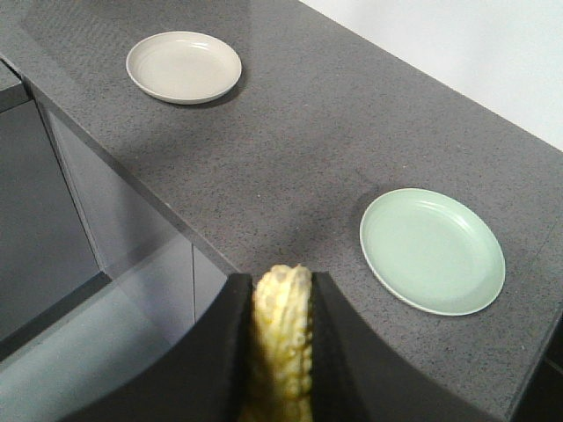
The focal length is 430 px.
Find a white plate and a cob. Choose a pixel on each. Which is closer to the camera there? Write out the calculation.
White plate: at (179, 66), depth ≈ 77.6 cm
Cob: at (278, 386), depth ≈ 10.1 cm
Comparison: 10.1 < 77.6
Answer: cob
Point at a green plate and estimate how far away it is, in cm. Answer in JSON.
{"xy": [431, 251], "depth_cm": 60.6}
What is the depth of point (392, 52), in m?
0.91
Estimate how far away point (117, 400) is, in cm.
6.2
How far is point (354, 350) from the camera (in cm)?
8.0
